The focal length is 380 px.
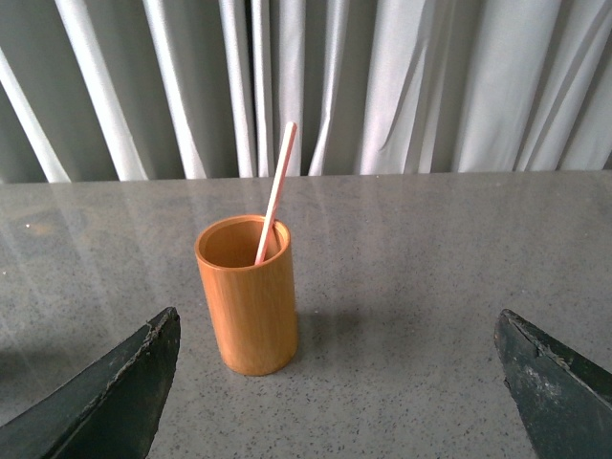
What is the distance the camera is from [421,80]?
596 millimetres

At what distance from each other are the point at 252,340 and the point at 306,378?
68 millimetres

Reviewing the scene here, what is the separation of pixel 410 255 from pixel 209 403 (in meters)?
0.307

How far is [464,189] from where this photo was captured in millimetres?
657

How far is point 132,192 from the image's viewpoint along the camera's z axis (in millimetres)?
679

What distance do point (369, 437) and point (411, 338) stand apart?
0.384 ft

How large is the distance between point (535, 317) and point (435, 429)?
0.611ft

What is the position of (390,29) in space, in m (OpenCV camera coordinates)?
(0.126, -0.305, 0.563)

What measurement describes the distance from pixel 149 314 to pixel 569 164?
0.759 metres

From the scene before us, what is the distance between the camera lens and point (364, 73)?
635 mm

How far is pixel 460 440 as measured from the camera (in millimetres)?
304

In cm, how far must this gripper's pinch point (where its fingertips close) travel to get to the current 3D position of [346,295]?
35.3

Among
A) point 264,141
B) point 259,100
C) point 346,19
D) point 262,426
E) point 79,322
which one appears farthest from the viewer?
point 264,141

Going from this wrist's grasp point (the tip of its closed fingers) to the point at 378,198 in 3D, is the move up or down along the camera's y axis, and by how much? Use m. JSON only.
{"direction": "up", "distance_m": 0.081}

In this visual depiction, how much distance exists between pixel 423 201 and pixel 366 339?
31.5cm

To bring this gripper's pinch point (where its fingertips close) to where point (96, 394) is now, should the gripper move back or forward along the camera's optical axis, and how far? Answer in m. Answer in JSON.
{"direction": "back", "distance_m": 0.033}

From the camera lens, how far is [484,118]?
65.0cm

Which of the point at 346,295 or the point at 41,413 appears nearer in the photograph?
the point at 41,413

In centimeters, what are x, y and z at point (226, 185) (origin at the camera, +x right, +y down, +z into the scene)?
(-14.5, -8.8, 69.2)

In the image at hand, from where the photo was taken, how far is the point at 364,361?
14.57 inches

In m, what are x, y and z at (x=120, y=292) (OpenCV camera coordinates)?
(-0.226, 0.072, 0.462)

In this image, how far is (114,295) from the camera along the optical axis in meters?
0.456

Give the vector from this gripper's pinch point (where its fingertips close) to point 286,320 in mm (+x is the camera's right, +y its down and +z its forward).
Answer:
(-25, 56, 242)

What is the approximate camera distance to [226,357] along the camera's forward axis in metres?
0.358

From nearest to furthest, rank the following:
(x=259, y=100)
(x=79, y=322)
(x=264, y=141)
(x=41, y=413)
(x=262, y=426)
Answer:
1. (x=41, y=413)
2. (x=262, y=426)
3. (x=79, y=322)
4. (x=259, y=100)
5. (x=264, y=141)

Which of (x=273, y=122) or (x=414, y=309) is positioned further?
(x=273, y=122)

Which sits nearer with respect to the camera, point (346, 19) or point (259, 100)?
point (346, 19)
